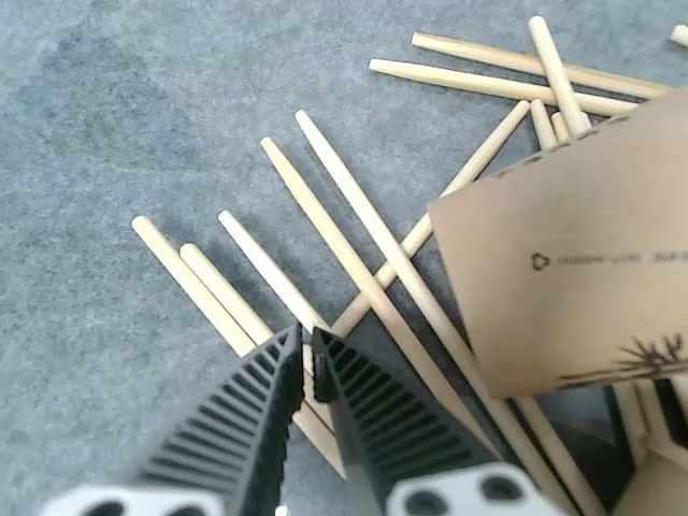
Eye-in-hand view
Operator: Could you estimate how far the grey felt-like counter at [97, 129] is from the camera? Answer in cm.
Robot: 15.8 centimetres.
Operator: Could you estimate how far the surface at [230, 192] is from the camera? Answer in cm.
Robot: 15.3 centimetres.
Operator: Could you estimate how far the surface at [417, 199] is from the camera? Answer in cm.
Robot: 15.1 centimetres.
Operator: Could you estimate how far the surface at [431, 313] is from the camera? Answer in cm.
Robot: 14.2 centimetres.
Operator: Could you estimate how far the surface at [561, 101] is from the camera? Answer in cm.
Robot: 15.3 centimetres.
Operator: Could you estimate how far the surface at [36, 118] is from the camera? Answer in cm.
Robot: 16.0 centimetres.
